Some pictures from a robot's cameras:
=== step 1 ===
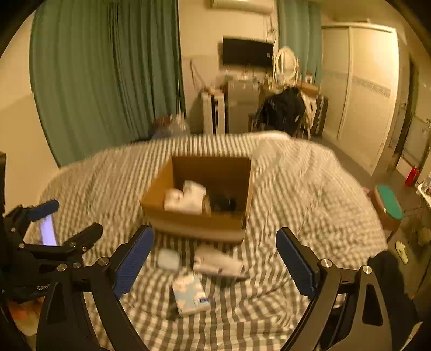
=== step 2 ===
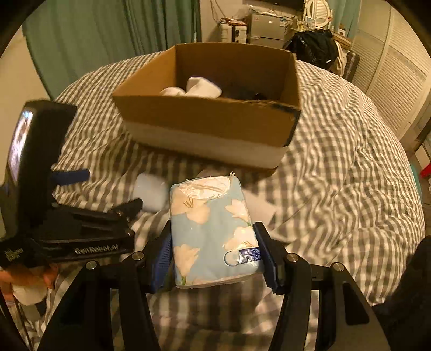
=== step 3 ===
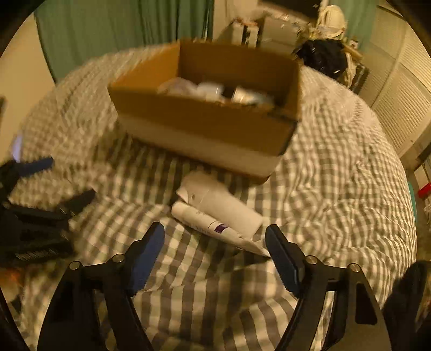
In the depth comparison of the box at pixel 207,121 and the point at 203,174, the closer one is the box at pixel 207,121.
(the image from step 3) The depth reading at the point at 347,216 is 0.21 meters.
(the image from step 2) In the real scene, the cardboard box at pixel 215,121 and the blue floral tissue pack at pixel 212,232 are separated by 0.11 meters, point to point.
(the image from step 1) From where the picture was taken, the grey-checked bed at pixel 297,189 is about 0.46 meters away.
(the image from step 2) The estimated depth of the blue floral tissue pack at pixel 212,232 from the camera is 0.10 meters.
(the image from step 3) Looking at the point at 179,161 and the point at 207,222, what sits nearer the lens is the point at 207,222.
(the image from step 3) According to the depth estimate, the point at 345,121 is 0.28 meters from the camera.
